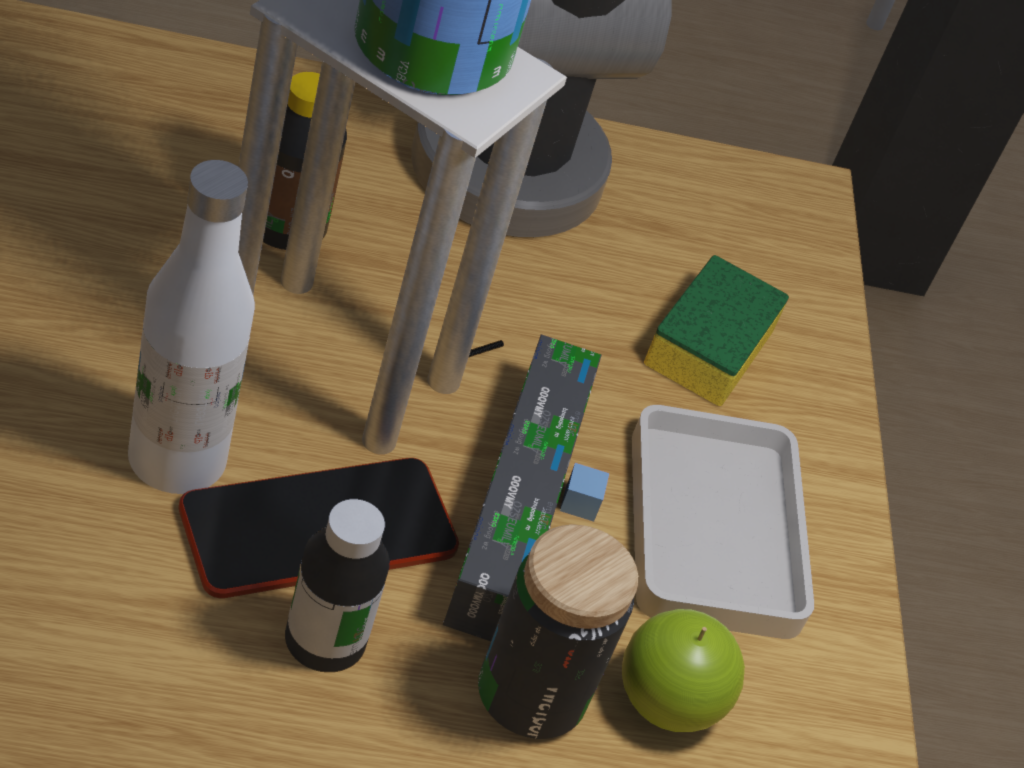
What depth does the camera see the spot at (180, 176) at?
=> 1.352 metres
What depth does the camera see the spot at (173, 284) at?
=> 1.061 metres
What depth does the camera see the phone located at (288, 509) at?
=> 1.171 metres
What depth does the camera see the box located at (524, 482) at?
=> 1.174 metres
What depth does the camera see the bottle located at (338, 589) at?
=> 1.053 metres
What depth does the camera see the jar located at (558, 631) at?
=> 1.032 metres
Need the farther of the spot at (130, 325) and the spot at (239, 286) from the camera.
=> the spot at (130, 325)
